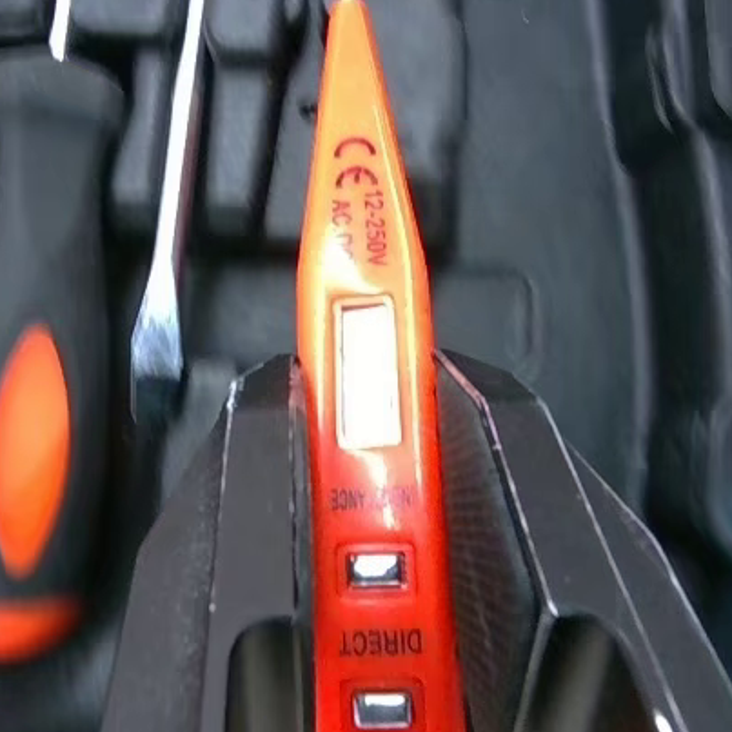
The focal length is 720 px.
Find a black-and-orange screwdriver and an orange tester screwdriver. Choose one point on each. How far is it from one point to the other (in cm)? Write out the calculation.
Black-and-orange screwdriver: at (19, 416), depth ≈ 10.2 cm
Orange tester screwdriver: at (362, 253), depth ≈ 9.5 cm
Difference across the image ≈ 5.4 cm
Depth difference = 10.2 - 9.5 = 0.7 cm
Straight-line distance = √(difference across the image² + depth difference²) = √(5.4² + 0.7²) = 5.4 cm
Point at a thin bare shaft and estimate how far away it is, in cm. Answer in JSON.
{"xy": [169, 197], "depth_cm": 11.6}
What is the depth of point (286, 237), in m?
0.120
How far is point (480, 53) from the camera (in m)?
0.134
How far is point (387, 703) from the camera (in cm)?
7.6
